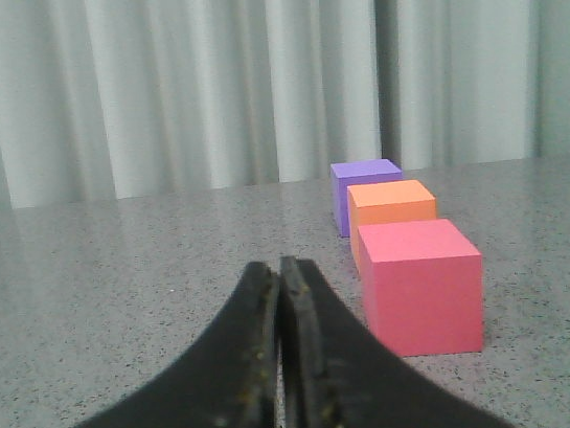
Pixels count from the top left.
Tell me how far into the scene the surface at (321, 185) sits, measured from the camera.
0.684 m

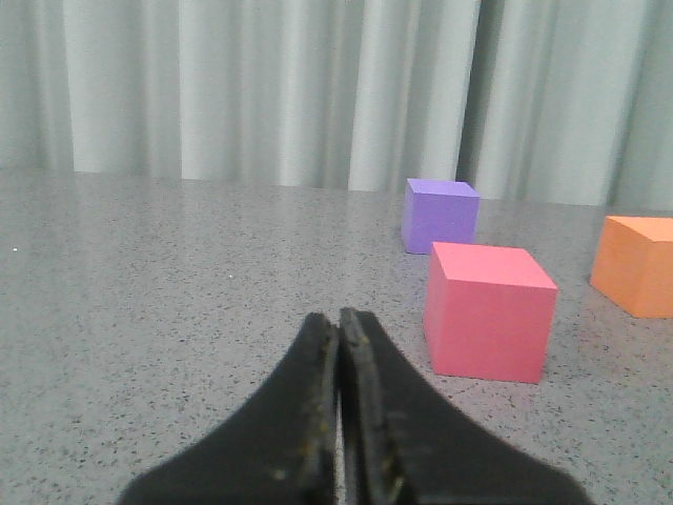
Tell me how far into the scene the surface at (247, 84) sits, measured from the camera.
0.702 m

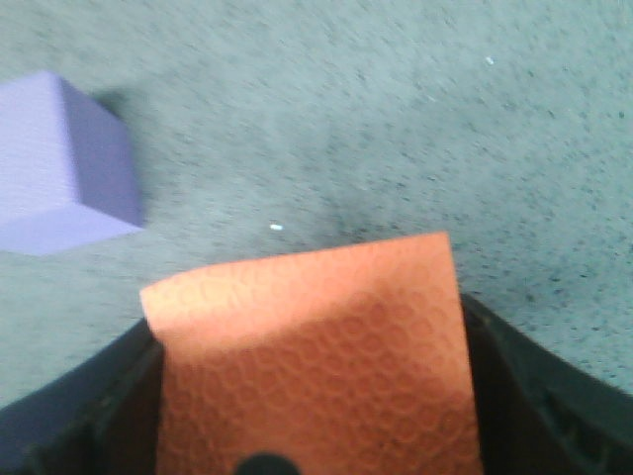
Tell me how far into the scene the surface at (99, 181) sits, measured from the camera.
0.214 m

